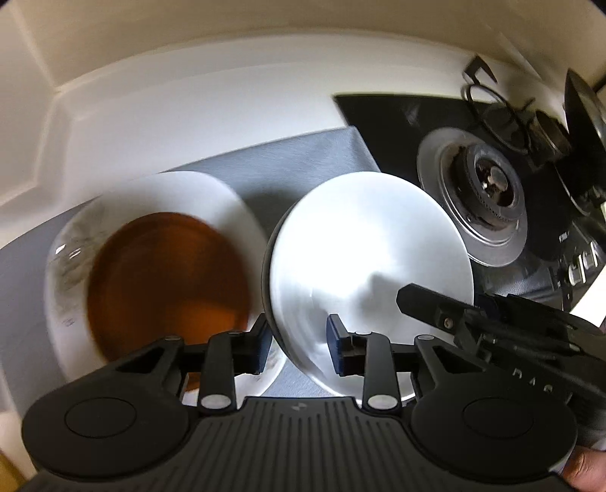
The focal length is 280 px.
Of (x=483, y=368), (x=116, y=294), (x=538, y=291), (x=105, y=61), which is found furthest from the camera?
(x=538, y=291)

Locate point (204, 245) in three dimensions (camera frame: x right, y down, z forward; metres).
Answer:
(-0.077, -0.008, 0.220)

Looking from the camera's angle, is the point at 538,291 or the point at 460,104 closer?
the point at 538,291

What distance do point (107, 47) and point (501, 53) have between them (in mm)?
693

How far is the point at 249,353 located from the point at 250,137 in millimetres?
242

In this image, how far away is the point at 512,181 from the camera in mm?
289

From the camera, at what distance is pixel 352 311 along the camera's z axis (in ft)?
0.55

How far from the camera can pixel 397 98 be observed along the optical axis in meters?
0.34

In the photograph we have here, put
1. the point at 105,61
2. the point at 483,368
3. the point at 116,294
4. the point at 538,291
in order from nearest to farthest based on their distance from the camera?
the point at 483,368
the point at 116,294
the point at 105,61
the point at 538,291

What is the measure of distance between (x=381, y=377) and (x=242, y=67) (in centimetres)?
38.1

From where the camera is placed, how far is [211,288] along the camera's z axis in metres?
0.22

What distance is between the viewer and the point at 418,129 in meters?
0.33

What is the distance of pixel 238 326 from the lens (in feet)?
0.69

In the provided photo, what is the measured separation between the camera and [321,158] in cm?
27.9

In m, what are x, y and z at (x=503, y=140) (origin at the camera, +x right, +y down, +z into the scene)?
(0.334, -0.189, 0.355)

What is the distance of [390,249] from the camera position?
0.576 ft

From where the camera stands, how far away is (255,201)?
0.835 feet

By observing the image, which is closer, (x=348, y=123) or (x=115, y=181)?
(x=115, y=181)

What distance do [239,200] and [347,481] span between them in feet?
0.68

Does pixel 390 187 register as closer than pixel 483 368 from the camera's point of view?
No

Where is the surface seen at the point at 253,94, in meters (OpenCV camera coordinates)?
(-0.056, -0.193, 0.301)

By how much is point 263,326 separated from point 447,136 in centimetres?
35.7

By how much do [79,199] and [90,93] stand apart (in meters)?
0.15
